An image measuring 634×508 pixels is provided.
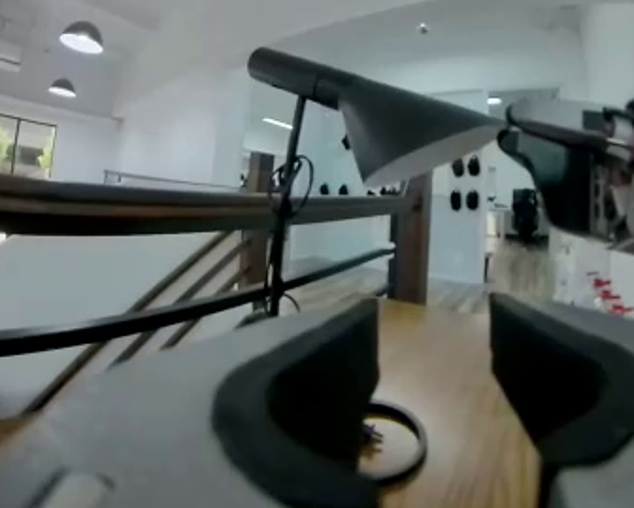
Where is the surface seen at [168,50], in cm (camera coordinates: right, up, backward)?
(-255.4, 284.2, -377.1)

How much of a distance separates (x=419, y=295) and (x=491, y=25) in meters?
3.504

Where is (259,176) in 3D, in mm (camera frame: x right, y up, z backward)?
(-501, 621, -2434)

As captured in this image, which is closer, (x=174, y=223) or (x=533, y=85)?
(x=174, y=223)

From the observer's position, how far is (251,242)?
2.571 metres

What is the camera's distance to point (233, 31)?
2578mm

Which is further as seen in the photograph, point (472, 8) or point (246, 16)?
point (246, 16)

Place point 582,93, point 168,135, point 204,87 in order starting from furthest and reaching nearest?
point 168,135
point 204,87
point 582,93

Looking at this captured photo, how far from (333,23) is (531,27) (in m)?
2.776

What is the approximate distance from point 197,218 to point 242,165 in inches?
123.51

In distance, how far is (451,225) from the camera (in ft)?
11.474

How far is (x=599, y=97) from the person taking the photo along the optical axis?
59.35 inches

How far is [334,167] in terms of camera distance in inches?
169.63

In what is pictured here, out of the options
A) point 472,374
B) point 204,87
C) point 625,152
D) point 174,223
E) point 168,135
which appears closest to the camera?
point 625,152

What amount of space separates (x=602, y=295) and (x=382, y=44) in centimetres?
410.6

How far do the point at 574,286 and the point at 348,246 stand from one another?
116.67 inches

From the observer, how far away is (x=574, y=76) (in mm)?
1935

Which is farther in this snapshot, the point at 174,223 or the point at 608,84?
the point at 608,84

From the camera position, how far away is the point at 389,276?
4.883 feet

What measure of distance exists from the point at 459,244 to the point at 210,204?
3500 mm

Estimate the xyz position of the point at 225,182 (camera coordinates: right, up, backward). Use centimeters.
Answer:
(-108.2, 77.3, -337.7)

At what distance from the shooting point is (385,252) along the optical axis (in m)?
1.341

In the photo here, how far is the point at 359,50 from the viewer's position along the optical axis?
3540 mm
